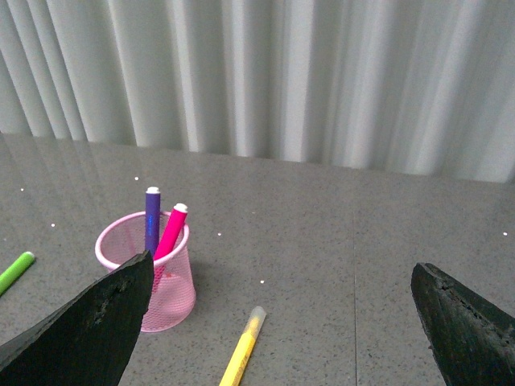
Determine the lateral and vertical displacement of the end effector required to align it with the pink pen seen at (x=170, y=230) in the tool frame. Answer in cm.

Left by 9.4 cm, down by 11.8 cm.

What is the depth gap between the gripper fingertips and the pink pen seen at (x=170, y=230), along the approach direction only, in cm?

18.2 cm.

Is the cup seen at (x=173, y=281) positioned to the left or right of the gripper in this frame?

Left.

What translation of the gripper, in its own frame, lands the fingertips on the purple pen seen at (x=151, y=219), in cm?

Left by 11.8 cm, down by 11.7 cm, forward by 19.9 cm.

